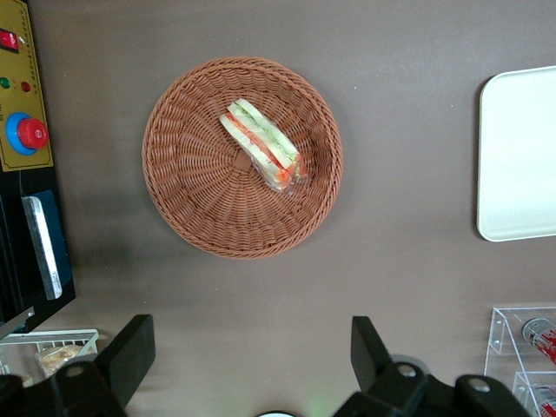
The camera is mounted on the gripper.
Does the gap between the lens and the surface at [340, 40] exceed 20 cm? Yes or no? yes
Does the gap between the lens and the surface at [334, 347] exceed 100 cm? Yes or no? no
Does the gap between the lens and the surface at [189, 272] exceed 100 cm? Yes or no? no
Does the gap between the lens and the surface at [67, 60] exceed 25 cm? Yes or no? yes
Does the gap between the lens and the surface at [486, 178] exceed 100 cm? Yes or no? no
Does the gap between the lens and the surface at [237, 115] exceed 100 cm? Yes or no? no
